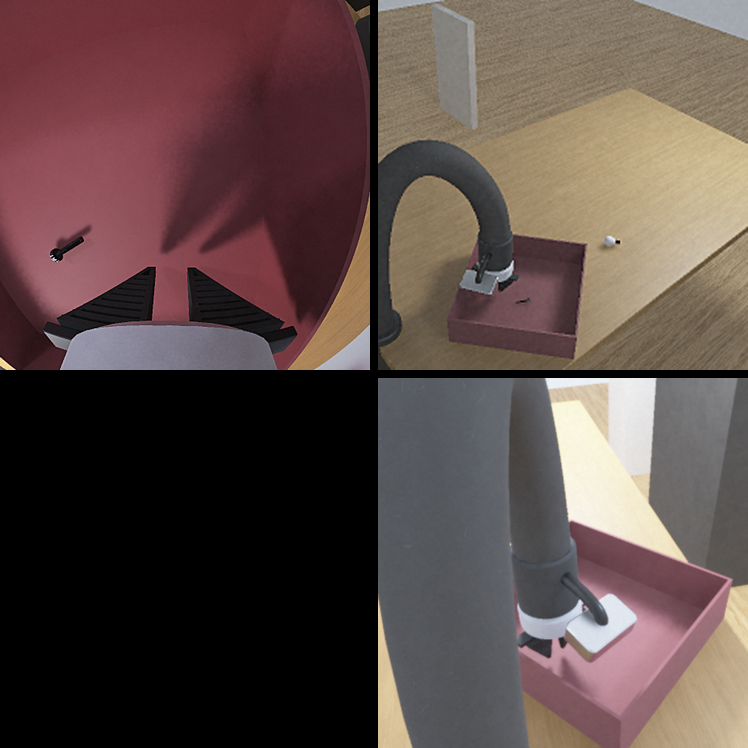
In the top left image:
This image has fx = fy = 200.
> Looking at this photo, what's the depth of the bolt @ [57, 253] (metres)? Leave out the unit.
0.106
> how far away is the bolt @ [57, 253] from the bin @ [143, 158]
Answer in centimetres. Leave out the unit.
8.7
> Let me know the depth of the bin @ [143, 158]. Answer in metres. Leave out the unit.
0.099
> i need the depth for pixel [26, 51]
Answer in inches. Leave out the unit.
2.4
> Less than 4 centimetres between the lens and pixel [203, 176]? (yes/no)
no
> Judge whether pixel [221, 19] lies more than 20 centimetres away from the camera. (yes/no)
no
